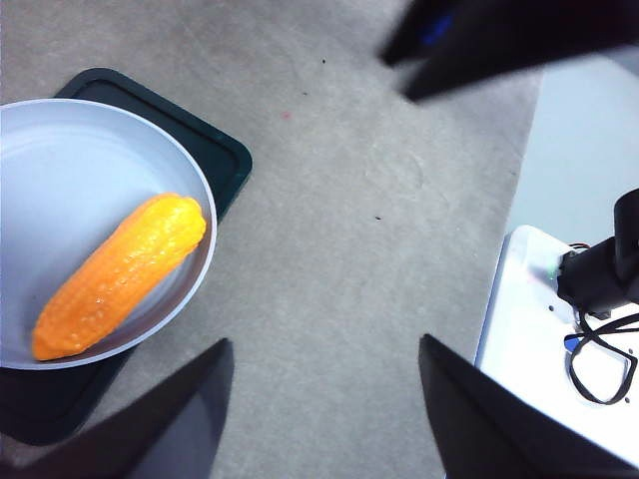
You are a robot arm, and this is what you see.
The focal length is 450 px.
The real width of the corn is roughly 4.4 centimetres.
Along the camera's viewing axis, the corn is 29.6 centimetres out.
From the camera's viewpoint, the closer of the white box and the plate is the plate.
